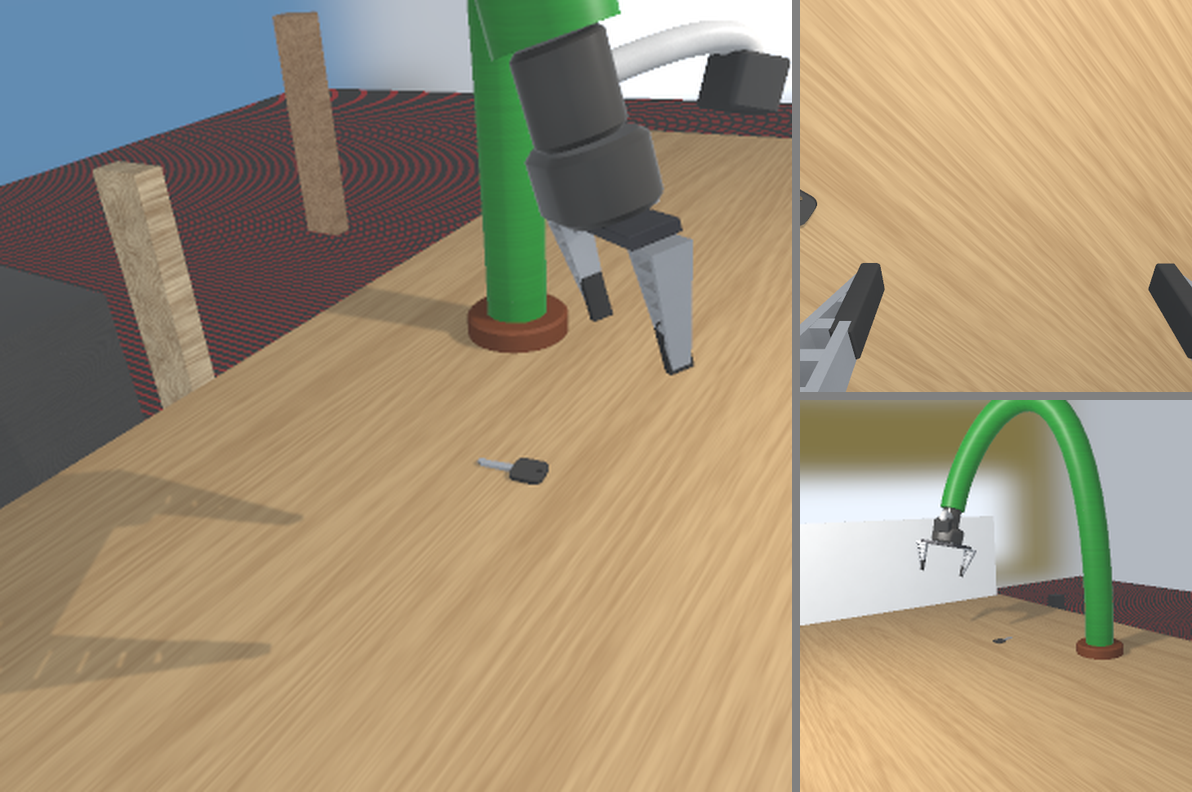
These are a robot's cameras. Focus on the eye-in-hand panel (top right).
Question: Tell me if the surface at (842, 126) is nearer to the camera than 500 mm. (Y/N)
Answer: Y

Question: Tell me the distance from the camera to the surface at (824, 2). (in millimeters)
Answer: 204 mm

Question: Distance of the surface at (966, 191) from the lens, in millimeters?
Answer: 254 mm

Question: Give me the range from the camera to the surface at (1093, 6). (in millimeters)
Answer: 236 mm

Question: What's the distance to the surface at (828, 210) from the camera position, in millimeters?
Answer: 237 mm

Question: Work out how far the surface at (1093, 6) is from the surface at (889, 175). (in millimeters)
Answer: 185 mm

